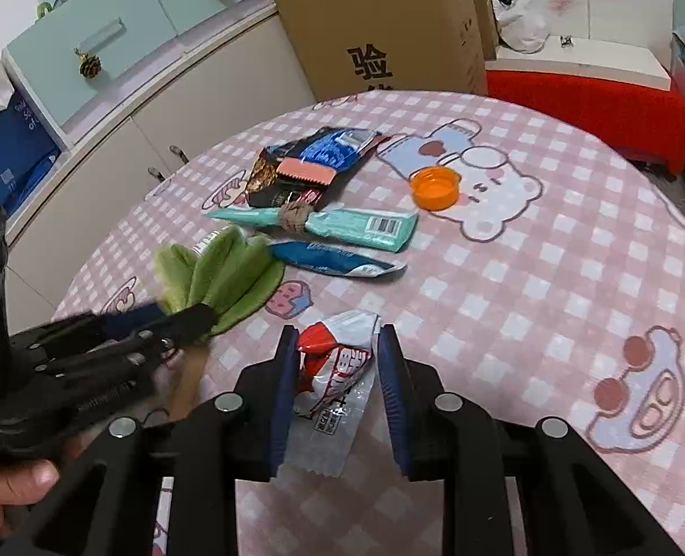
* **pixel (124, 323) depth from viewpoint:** 192 millimetres
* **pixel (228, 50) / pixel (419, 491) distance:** 890 millimetres
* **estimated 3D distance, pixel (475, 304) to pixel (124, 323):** 204 millimetres
